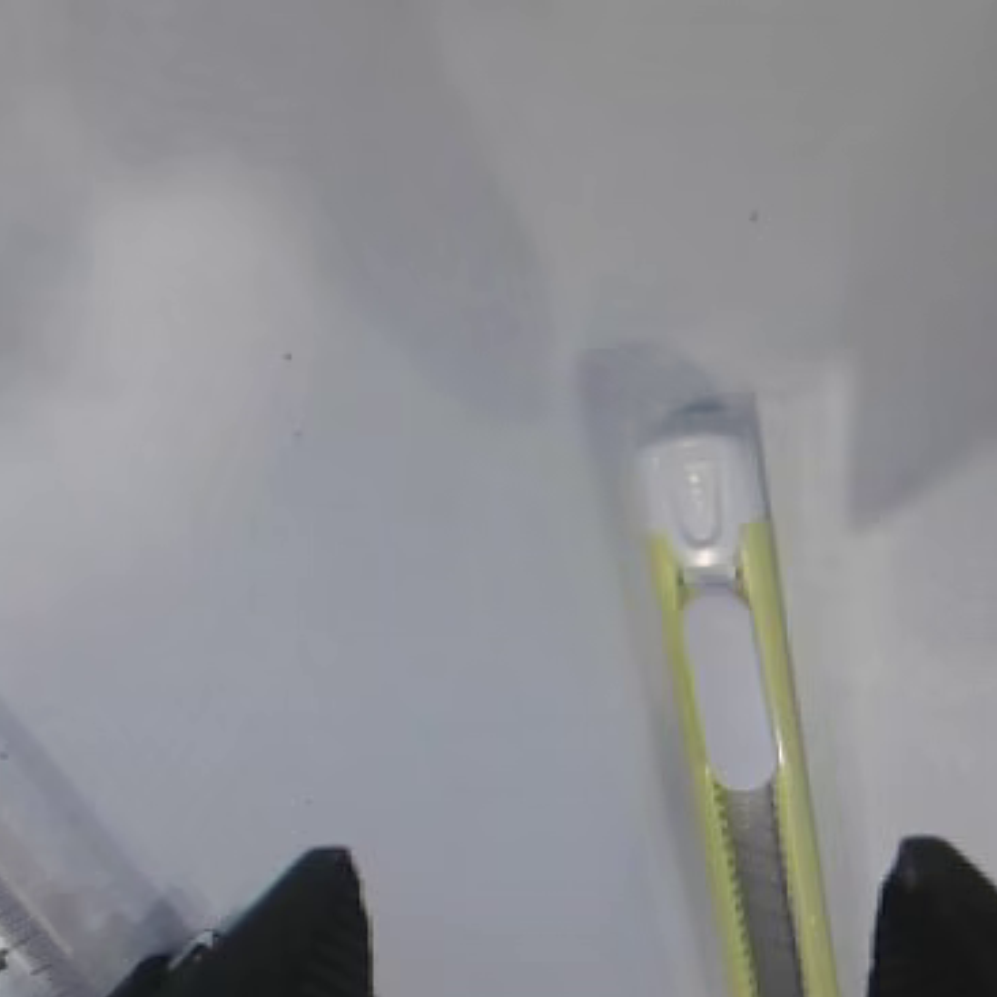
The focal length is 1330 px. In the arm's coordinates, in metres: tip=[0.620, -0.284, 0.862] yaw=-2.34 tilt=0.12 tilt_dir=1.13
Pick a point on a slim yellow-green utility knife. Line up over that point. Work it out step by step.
Slim yellow-green utility knife: at (706, 505)
Going straight down, the gripper lands at: (650, 622)
Error right in the image ≈ 0.007 m
Error up in the image ≈ 0.016 m
Image right, in the arm's axes = (cos(yaw), sin(yaw)) = (cos(-2.34), sin(-2.34)) = (-0.696, -0.718)
Image up, in the arm's axes = (-sin(yaw), cos(yaw)) = (0.718, -0.696)
Move = error right × image right + error up × image up = 0.007 × (-0.696, -0.718) + 0.016 × (0.718, -0.696) = (0.007, -0.016) m
New position = tip + move = (0.620, -0.284) + (0.007, -0.016) = (0.627, -0.300) m
Distance to move = √(0.007² + (-0.016)²) = 0.017 m
Lined up before moving (within 0.02 m)? 0.017 < 0.02, so yes
